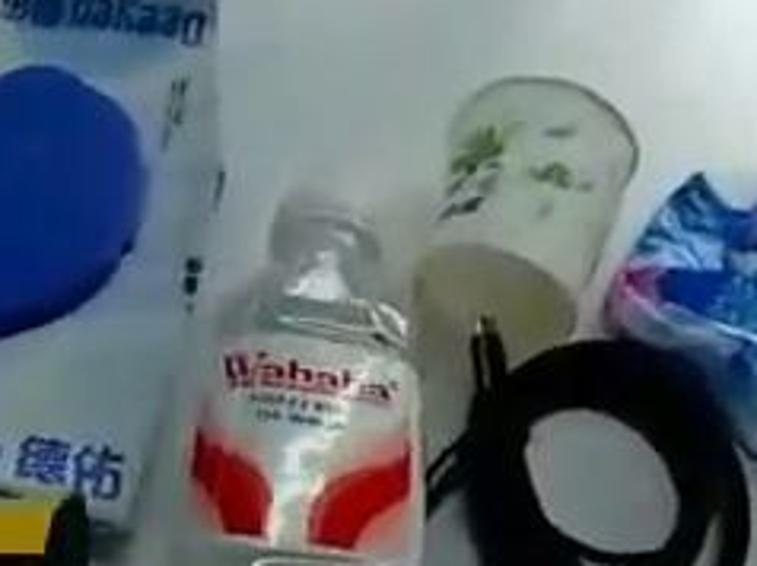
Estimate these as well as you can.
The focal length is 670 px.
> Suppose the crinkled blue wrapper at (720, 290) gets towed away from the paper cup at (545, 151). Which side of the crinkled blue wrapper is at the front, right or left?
right
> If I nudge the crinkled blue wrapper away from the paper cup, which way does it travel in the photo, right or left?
right
